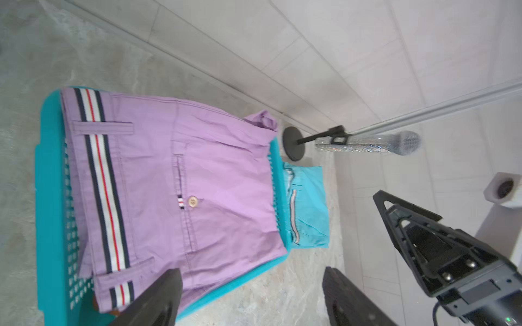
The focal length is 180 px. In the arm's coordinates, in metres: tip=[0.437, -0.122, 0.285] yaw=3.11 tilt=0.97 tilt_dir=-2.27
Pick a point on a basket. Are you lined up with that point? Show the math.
Basket: pixel (64, 291)
Where the gripper would land if lowered vertically: (160, 237)
Gap right in the picture ~ -0.076 m
Gap up in the picture ~ -0.037 m
Picture right, in the arm's axes = (cos(yaw), sin(yaw)) = (cos(3.11), sin(3.11)) = (-1.000, 0.032)
Picture up, in the arm's axes = (-sin(yaw), cos(yaw)) = (-0.032, -1.000)
Move = gap right * picture right + gap up * picture up = -0.076 * (-1.000, 0.032) + (-0.037) * (-0.032, -1.000) = (0.077, 0.035) m
New position = tip + move = (0.437, -0.122) + (0.077, 0.035) = (0.514, -0.087) m
Distance to move = sqrt(0.077**2 + 0.035**2) = 0.085 m
Lined up (within 0.02 m)? 0.085 >= 0.02, so no
